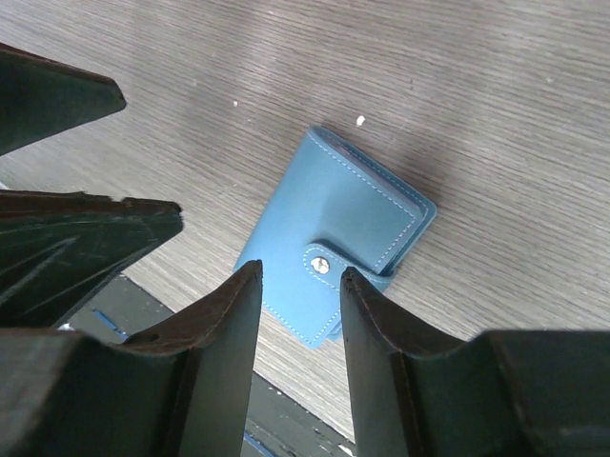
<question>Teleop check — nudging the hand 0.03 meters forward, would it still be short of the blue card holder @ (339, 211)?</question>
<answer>Yes.</answer>
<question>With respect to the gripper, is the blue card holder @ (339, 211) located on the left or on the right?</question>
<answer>I'm going with right.</answer>
